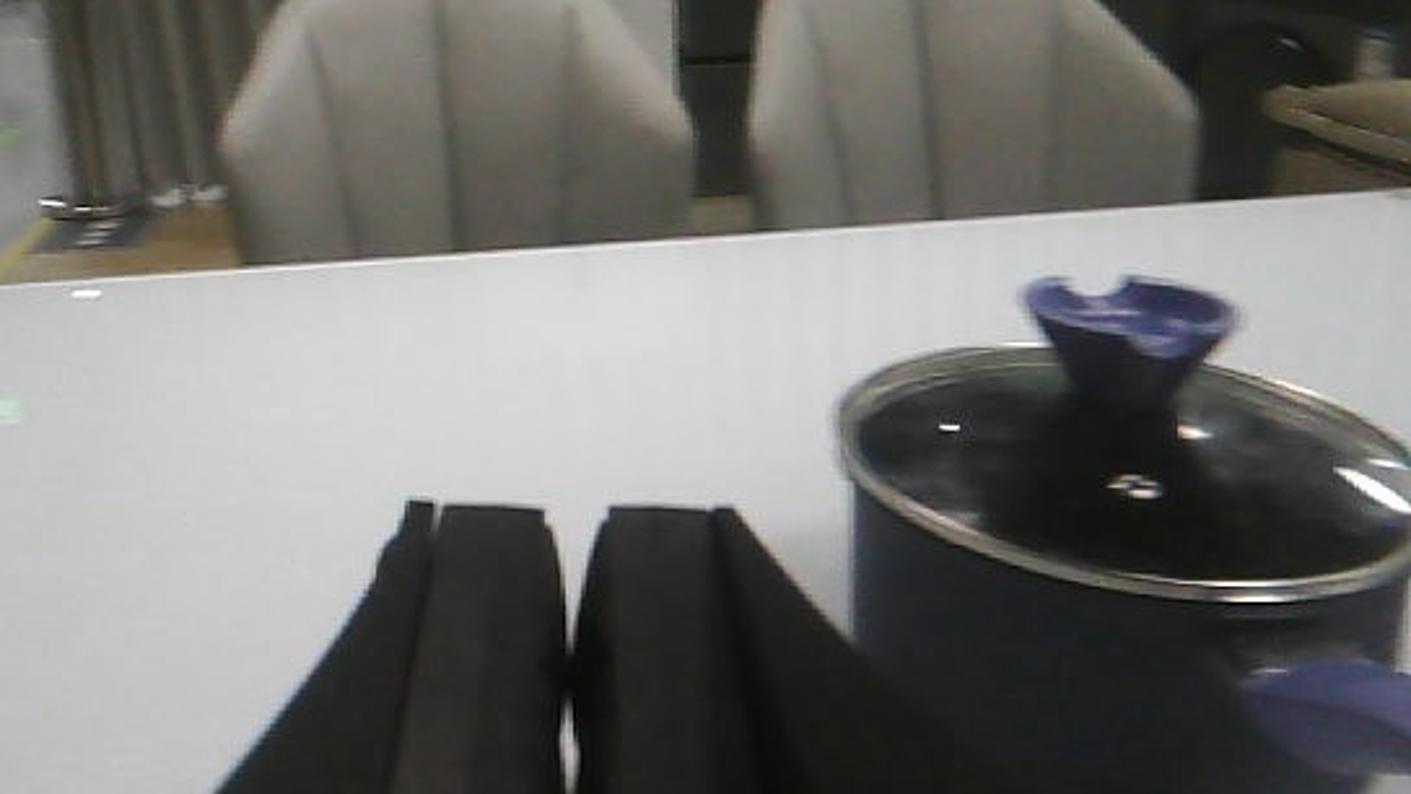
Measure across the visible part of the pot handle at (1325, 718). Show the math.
True span ≈ 2.6 cm
Edge pixels: (1325, 660), (1325, 769)
Span in pixels = 769 - 660 = 109 px
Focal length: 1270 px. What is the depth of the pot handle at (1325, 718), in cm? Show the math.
Distance from the camera = focal length * true span / span in pixels = 1270 * 2.6 / 109 = 30.3 cm
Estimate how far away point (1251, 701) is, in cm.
31.2
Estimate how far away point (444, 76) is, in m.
1.390
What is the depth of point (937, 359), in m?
0.473
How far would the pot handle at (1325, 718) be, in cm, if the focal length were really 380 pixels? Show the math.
Distance from the camera = focal length * true span / span in pixels = 380 * 2.6 / 109 = 9.1 cm
